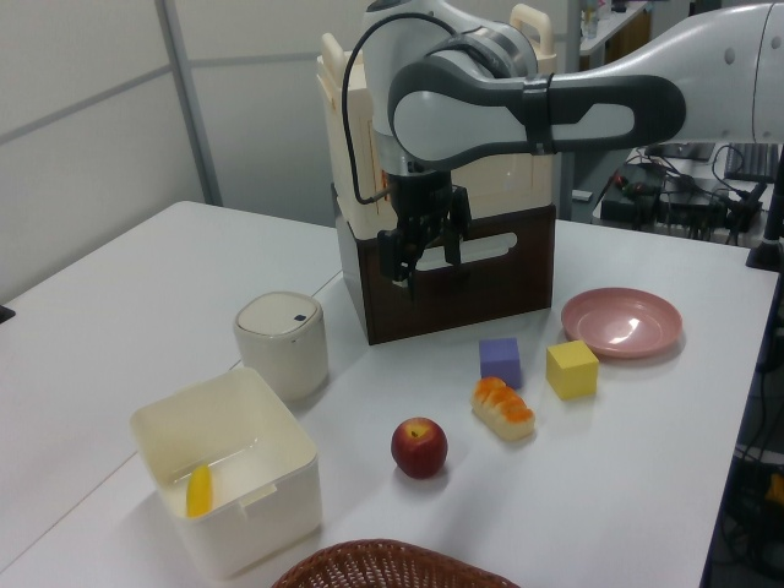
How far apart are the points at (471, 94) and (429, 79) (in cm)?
4.0
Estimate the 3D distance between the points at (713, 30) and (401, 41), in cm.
28.7
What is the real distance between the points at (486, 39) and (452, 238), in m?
0.298
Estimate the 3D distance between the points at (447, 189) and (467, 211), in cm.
9.4
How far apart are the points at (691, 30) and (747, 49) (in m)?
0.049
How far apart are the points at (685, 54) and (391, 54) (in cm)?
28.3
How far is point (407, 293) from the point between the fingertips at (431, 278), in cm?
5.6
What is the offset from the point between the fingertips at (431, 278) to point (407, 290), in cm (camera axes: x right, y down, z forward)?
-3.2, 1.6, -4.3
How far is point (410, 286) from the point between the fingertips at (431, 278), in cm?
5.6
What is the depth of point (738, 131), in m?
0.605
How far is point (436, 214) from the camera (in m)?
0.894
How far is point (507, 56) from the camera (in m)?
0.703
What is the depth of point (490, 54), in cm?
69.0
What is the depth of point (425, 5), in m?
0.724
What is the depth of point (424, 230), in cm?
87.7
